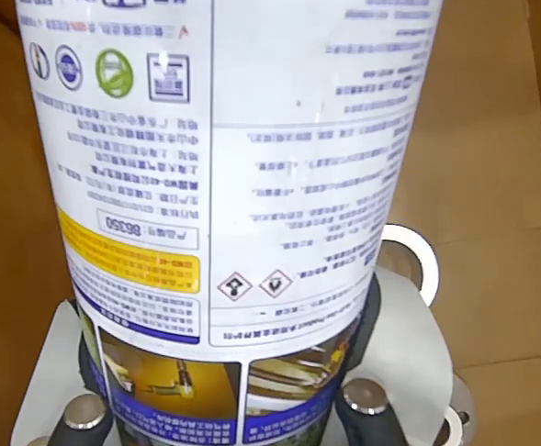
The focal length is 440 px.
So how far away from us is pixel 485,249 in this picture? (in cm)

21.9

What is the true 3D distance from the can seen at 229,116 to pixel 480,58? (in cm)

20.3

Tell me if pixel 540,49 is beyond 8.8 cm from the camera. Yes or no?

yes

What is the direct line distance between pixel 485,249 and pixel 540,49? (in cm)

9.1

